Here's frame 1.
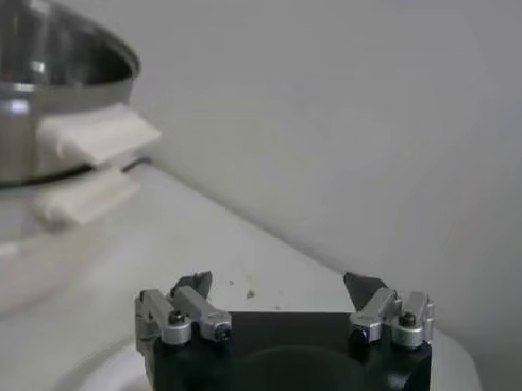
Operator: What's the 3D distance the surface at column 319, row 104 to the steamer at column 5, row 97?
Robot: 15.4 inches
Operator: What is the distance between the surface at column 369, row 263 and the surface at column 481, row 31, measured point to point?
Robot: 14.0 inches
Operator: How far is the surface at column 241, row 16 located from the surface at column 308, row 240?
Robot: 14.4 inches
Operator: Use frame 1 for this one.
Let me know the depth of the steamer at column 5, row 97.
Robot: 8.7 inches
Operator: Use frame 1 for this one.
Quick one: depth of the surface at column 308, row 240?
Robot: 23.0 inches
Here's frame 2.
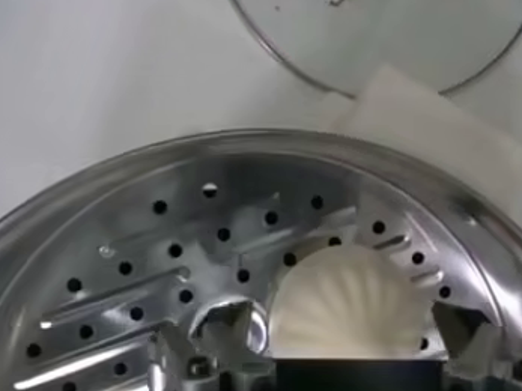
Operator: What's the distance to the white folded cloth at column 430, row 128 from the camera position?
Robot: 8.1 inches
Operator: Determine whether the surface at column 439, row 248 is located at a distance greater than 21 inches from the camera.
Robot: No
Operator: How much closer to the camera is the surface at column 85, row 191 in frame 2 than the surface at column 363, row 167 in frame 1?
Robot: 12.7 inches
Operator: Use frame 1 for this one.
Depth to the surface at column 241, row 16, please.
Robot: 20.6 inches
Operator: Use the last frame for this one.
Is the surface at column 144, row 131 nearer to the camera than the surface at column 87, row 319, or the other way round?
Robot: The surface at column 87, row 319
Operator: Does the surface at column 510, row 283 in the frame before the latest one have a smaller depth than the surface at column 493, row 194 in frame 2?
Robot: No
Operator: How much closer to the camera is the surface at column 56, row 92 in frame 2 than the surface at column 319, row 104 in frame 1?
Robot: 5.0 inches
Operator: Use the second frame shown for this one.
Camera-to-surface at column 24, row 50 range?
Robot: 15.0 inches
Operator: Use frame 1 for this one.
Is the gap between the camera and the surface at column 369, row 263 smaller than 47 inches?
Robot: Yes
